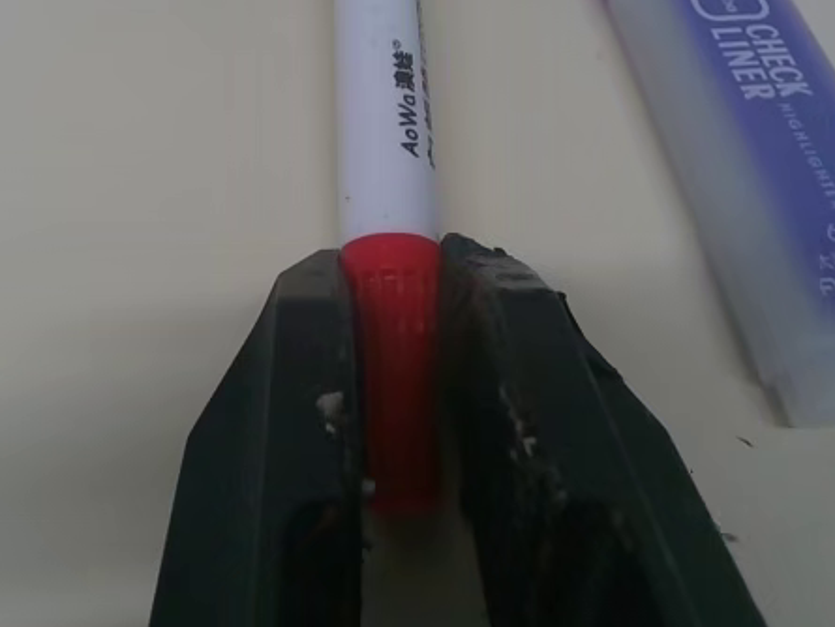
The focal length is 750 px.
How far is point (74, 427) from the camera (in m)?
0.101
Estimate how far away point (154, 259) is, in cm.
11.6
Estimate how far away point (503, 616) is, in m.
0.070
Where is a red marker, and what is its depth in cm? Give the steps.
Position in the image: (387, 145)
Edge pixels: (338, 140), (430, 135)
Apparent span = √((430 − 338)² + (140 − 135)²) = 92 px
True span ≈ 1.3 cm
Distance = focal length × true span ÷ apparent span = 750 × 1.3 ÷ 92 = 10.6 cm
